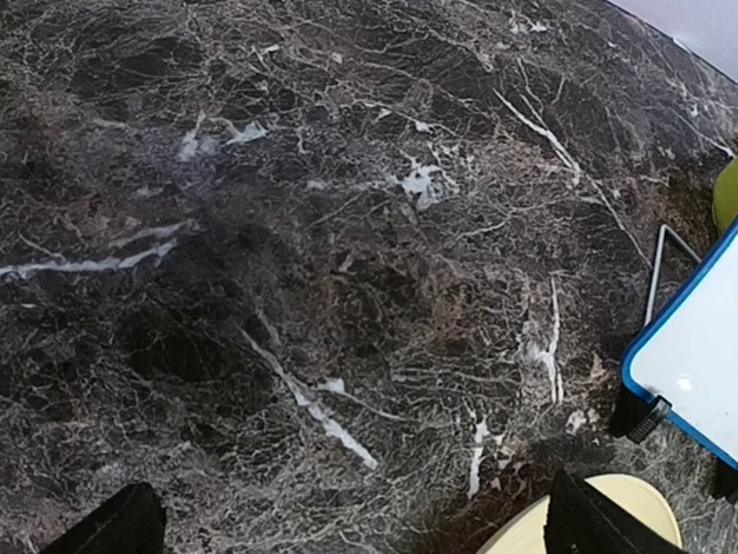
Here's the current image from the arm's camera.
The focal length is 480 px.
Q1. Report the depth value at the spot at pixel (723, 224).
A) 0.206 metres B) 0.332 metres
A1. B

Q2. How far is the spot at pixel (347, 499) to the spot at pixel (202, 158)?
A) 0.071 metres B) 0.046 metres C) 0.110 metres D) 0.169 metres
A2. D

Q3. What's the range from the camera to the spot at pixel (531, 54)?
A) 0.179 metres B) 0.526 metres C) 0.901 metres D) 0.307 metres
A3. D

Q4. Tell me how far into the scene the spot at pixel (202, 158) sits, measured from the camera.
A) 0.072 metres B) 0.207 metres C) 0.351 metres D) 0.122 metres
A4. B

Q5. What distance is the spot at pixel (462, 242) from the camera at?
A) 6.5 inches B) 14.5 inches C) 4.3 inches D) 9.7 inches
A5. D

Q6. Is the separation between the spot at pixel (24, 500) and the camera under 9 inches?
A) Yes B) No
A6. A

